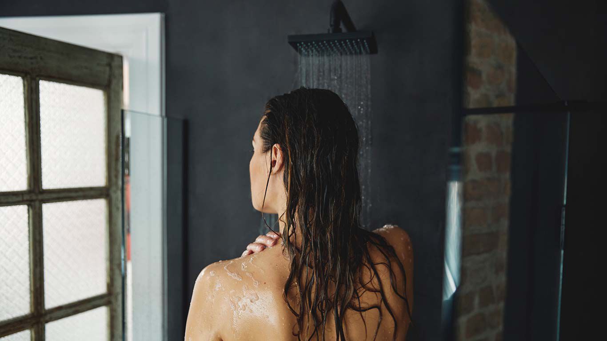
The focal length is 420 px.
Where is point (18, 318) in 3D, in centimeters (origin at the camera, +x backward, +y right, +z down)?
(-132, -90, 47)

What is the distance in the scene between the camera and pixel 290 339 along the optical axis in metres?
0.88

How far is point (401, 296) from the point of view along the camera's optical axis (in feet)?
3.19

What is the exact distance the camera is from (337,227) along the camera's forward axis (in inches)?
36.6

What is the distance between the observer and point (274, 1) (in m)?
1.58

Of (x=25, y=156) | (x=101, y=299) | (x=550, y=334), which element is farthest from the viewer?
(x=101, y=299)

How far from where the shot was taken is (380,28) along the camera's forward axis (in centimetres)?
149

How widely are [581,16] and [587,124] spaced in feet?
0.69

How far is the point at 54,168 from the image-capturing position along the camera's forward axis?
139 cm

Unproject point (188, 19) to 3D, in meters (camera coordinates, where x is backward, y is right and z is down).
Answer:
(-1.65, -0.45, -0.60)

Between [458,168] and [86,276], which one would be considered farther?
[86,276]

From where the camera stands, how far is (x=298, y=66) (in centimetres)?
156

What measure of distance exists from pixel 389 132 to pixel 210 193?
28.8 inches

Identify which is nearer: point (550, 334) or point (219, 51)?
point (550, 334)

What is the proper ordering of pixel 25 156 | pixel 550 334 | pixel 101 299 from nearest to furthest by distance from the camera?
1. pixel 550 334
2. pixel 25 156
3. pixel 101 299

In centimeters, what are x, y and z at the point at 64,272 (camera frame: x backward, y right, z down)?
(-144, -83, 35)

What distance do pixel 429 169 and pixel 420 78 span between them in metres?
0.32

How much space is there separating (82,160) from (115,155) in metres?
0.11

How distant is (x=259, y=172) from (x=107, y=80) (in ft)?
2.95

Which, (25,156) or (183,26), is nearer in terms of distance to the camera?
(25,156)

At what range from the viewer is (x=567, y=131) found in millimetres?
863

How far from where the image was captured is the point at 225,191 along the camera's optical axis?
1.65 metres

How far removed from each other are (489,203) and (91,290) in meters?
1.37
